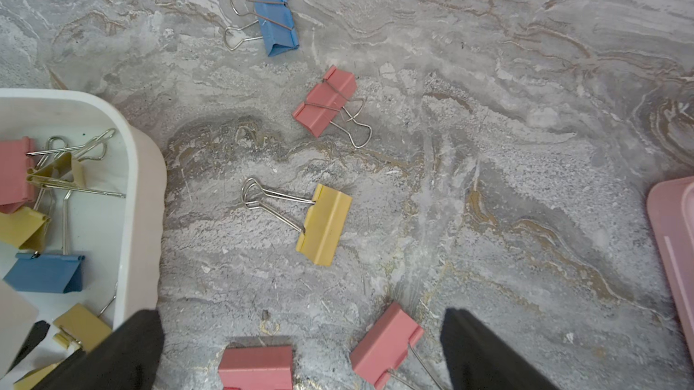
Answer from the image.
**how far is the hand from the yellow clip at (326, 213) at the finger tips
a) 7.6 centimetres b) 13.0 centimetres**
b)

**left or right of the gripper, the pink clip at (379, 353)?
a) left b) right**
b)

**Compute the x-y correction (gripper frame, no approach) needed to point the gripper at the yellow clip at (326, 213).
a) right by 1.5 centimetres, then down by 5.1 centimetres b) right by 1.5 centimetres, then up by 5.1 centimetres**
a)

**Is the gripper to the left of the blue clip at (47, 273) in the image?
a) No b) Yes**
a)

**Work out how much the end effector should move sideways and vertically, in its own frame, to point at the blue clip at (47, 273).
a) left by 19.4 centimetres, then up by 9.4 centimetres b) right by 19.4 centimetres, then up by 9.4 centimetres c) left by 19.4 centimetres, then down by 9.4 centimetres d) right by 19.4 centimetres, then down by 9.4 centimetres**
c)

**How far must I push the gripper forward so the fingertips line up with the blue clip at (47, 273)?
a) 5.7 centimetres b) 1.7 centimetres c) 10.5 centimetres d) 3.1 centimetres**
c)

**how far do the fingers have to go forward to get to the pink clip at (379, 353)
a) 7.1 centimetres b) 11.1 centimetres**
a)

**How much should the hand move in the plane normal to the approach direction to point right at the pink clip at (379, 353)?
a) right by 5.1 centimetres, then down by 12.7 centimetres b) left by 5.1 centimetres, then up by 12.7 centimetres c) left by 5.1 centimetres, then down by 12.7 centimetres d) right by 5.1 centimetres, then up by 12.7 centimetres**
a)

